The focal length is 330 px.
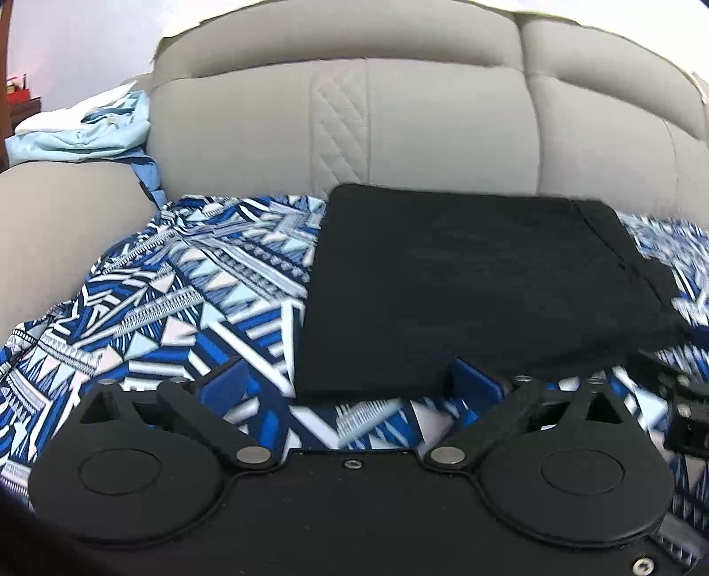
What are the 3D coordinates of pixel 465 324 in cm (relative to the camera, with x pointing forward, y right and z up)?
(19.3, 6.9, -2.8)

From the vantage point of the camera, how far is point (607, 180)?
0.450 metres

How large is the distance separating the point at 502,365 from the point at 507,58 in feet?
1.810

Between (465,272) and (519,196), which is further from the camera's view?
(519,196)

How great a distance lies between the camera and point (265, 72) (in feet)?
1.460

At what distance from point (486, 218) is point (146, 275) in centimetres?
34.3

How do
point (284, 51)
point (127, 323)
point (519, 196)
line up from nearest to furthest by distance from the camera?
1. point (127, 323)
2. point (519, 196)
3. point (284, 51)

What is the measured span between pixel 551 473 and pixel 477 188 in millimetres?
491

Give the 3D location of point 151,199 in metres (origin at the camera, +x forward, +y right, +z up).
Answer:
(0.456, -0.330, 0.130)

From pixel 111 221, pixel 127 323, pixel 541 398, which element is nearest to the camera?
pixel 541 398

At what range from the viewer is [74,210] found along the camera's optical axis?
321 millimetres

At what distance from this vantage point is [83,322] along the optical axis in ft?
0.756

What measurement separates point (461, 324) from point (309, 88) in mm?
421

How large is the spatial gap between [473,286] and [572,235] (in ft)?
0.451

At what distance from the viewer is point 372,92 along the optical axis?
0.435 meters

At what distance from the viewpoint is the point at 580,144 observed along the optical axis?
44.5 cm

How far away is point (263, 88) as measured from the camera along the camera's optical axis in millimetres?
443

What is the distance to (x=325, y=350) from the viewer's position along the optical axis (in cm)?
18.3

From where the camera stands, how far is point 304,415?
6.21 inches

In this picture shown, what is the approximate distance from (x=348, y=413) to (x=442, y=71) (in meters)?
0.509

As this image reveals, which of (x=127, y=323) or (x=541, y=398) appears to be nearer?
(x=541, y=398)

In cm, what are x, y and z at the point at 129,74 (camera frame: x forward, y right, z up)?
(64.0, -63.9, 58.5)

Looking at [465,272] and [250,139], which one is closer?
[465,272]
